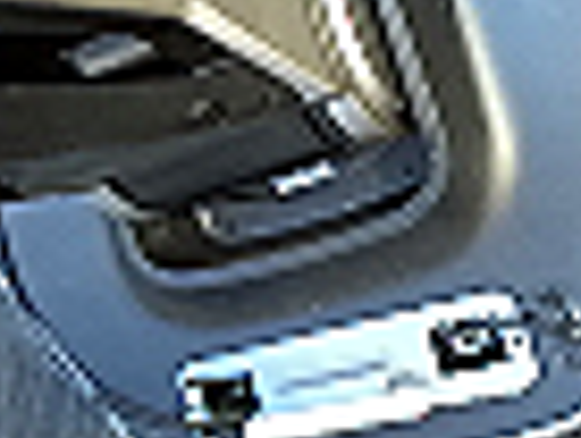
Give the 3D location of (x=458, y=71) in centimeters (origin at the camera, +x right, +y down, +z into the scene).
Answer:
(9.6, -8.4, 40.9)

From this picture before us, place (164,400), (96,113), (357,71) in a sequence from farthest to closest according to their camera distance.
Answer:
(164,400)
(357,71)
(96,113)

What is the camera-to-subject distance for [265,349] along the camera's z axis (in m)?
0.472

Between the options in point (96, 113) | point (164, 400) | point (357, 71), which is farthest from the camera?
point (164, 400)

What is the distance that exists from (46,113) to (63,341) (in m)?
0.349

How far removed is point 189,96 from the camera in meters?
0.289

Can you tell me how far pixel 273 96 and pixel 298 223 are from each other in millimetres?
181

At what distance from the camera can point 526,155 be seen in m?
0.398

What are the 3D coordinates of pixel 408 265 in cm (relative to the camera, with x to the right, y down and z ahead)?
(6.9, 2.7, 43.0)

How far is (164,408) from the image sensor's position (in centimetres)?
51.4

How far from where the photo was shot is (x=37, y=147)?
8.55 inches

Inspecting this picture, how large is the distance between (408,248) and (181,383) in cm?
18.4

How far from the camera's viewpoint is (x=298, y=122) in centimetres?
37.4

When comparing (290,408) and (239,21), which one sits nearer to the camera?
(239,21)

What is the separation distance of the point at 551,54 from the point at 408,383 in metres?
0.204

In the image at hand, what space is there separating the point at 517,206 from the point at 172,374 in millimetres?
256

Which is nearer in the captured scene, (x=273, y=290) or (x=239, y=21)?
(x=239, y=21)

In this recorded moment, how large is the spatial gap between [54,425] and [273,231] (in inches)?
22.83

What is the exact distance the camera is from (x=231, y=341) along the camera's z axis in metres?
0.484

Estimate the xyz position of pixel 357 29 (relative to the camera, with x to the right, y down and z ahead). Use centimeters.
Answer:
(3.4, -9.5, 36.2)

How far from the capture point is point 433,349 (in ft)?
1.408

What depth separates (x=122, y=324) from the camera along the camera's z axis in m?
0.519
